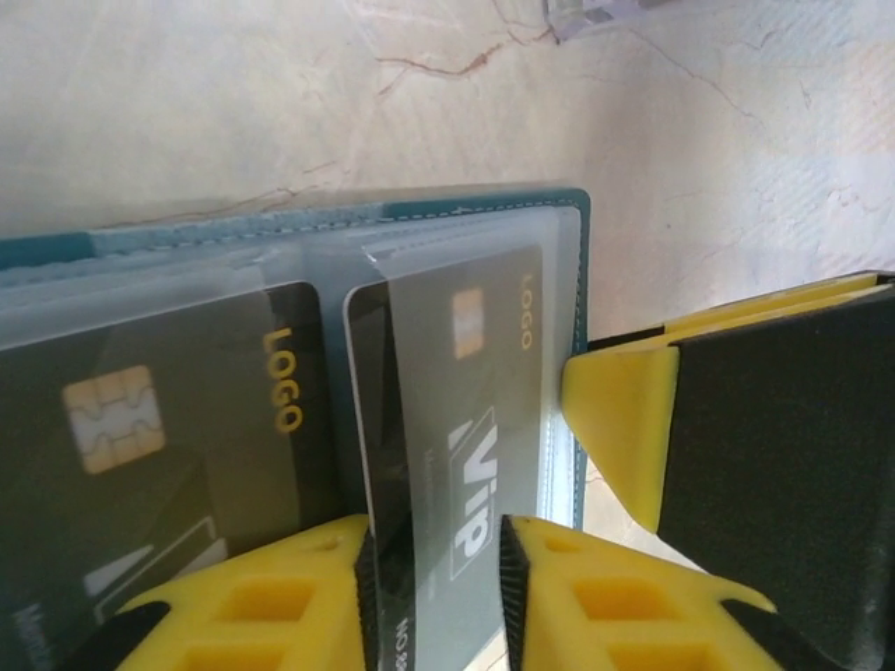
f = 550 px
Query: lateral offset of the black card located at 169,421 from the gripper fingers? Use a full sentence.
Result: The off-center distance of the black card located at 169,421 from the gripper centerline is 3.5 centimetres left.
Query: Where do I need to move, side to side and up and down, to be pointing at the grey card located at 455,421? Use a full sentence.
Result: Lining up the fingers on the grey card located at 455,421 means moving them 0.2 centimetres right and 1.5 centimetres up.
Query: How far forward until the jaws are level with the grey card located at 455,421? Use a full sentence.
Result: Moving straight along its axis, the tool tip reaches the level of the grey card located at 455,421 after 1.4 centimetres.
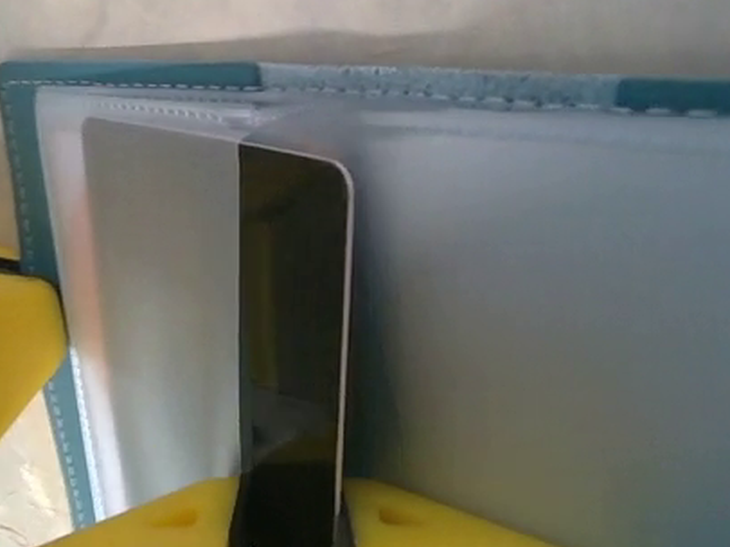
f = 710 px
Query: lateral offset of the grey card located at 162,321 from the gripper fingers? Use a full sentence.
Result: The off-center distance of the grey card located at 162,321 from the gripper centerline is 2.0 centimetres left.
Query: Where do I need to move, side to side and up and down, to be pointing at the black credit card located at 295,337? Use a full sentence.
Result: Lining up the fingers on the black credit card located at 295,337 means moving them 0.1 centimetres right and 2.6 centimetres up.
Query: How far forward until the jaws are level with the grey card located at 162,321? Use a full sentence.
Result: Moving straight along its axis, the tool tip reaches the level of the grey card located at 162,321 after 2.9 centimetres.
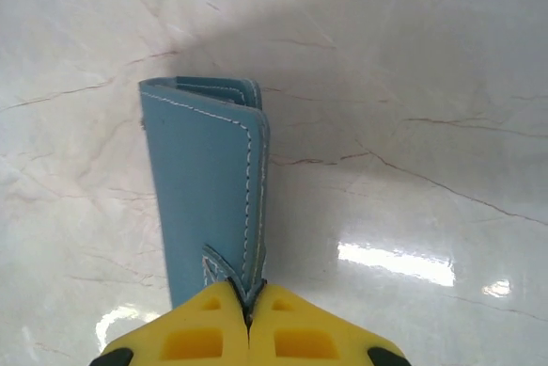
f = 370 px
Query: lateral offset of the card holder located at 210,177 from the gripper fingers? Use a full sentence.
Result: The off-center distance of the card holder located at 210,177 from the gripper centerline is 1.0 centimetres left.
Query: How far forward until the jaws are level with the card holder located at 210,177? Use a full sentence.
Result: Moving straight along its axis, the tool tip reaches the level of the card holder located at 210,177 after 1.8 centimetres.
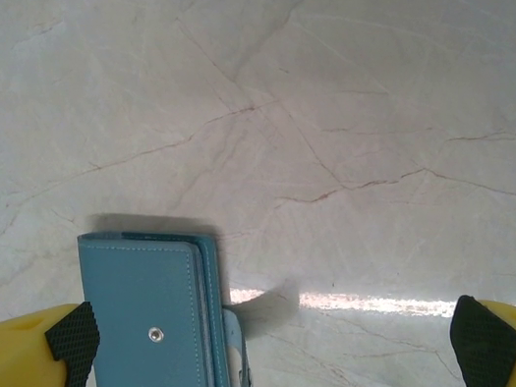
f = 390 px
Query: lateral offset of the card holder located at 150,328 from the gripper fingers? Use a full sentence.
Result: The off-center distance of the card holder located at 150,328 from the gripper centerline is 6.5 centimetres left.
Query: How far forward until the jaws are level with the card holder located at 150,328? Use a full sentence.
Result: Moving straight along its axis, the tool tip reaches the level of the card holder located at 150,328 after 8.0 centimetres.
